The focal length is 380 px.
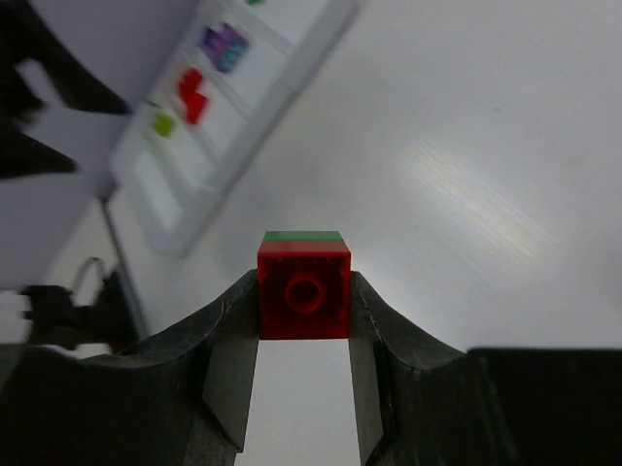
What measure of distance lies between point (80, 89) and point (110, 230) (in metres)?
0.457

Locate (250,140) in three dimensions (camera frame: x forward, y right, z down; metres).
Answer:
(0.521, -0.093, -0.124)

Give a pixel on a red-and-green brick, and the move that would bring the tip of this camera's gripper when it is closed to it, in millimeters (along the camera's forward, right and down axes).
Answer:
(303, 304), offset (-18, 0, 7)

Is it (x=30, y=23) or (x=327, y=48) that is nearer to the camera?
(x=30, y=23)

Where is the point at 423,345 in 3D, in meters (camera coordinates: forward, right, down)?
(0.078, 0.021, 0.023)

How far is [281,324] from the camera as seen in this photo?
0.433 ft

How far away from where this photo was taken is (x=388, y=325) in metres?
0.090

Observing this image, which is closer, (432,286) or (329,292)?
(329,292)

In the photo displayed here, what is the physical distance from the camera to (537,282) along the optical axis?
0.305 metres

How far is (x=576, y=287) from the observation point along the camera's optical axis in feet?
0.947

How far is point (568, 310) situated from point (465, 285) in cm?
7.9

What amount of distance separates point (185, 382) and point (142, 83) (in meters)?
0.755

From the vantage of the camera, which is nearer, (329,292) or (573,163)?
(329,292)

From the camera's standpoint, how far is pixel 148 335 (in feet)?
2.023

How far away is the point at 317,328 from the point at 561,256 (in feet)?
0.833

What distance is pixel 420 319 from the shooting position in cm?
35.7

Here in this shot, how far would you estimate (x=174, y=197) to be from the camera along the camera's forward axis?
0.626 metres

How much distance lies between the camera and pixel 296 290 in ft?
0.432
